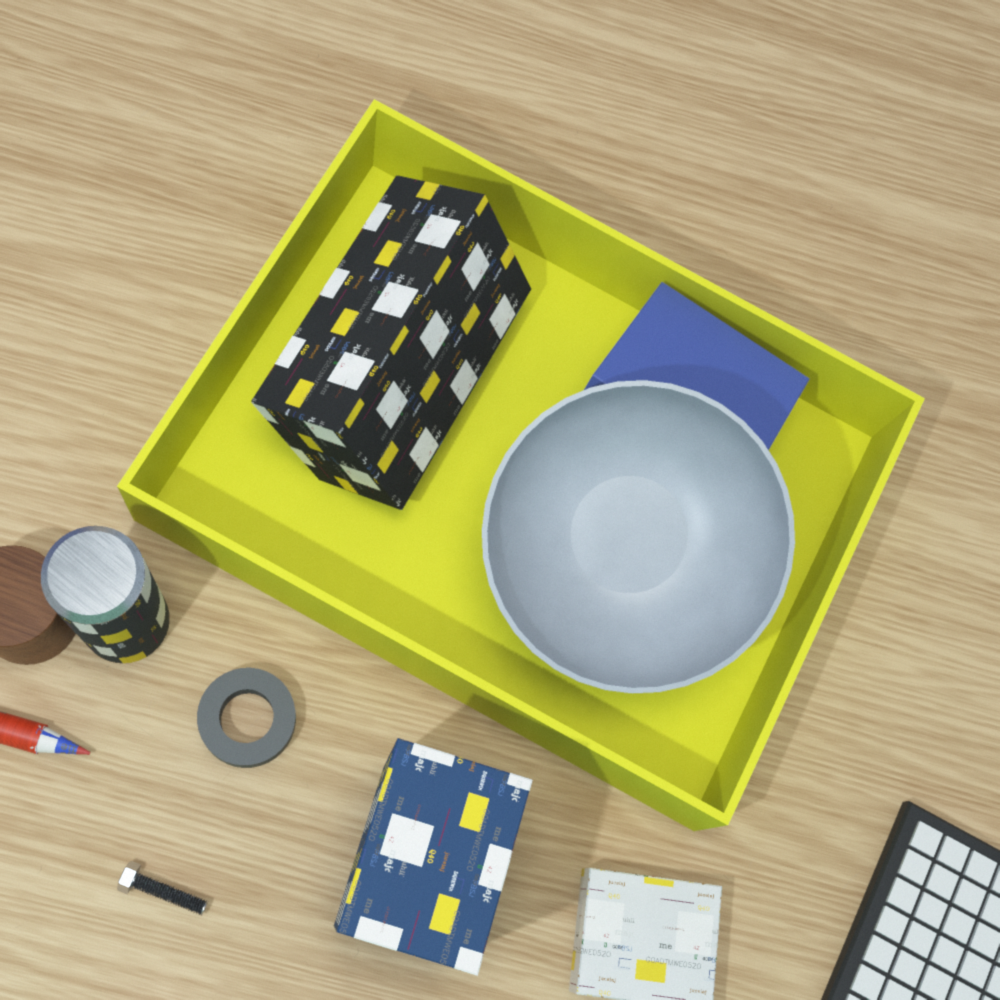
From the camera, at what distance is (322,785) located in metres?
0.833

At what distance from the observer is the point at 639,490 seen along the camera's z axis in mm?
830

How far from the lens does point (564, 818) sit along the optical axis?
845mm

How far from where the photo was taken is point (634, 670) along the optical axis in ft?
2.623

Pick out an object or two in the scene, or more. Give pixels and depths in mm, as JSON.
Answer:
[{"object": "bolt", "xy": [158, 889], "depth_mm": 794}, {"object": "box", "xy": [433, 856], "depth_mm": 672}]

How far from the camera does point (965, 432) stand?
0.952 meters

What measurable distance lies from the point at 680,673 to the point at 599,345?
253 mm

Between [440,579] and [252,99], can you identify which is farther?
[252,99]

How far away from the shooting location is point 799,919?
33.31 inches

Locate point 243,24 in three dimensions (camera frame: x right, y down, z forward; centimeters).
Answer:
(-18.1, -33.6, 97.0)

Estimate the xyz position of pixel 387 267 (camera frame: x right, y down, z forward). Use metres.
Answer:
(-0.067, -0.139, 0.821)

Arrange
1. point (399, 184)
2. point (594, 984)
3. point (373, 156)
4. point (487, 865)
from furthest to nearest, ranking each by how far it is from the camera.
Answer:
point (373, 156)
point (399, 184)
point (594, 984)
point (487, 865)

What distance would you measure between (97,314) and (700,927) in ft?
1.773

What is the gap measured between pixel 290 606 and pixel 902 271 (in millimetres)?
493

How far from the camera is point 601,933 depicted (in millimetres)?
802

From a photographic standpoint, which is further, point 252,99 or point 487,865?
point 252,99

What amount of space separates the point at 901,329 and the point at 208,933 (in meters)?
0.610

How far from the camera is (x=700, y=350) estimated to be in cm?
86.0
